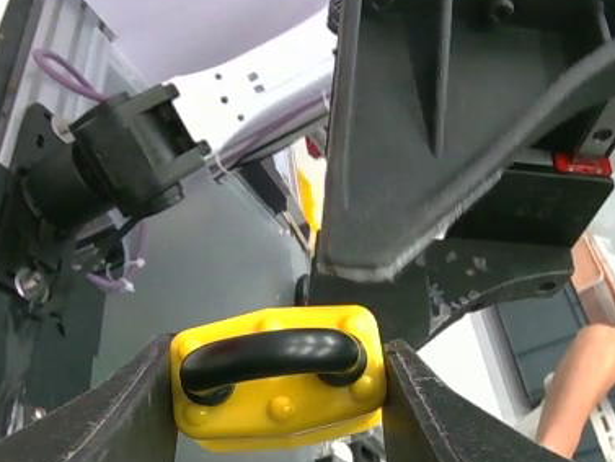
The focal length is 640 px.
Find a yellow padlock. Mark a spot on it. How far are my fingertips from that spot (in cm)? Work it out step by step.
Where the fingertips would meet: pixel (282, 351), depth ≈ 14.9 cm
Yellow padlock: pixel (266, 381), depth ≈ 12.9 cm
Forward = object depth - fingertip depth = 12.9 - 14.9 = -2.0 cm
Right of the fingertips ≈ -0.2 cm
Down from the fingertips ≈ 0.3 cm
Total distance = √(forward² + right² + down²) = √((-2.0)² + (-0.2)² + 0.3²) = 2.0 cm
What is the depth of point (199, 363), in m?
0.121
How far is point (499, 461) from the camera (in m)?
0.078
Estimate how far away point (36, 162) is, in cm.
52.3
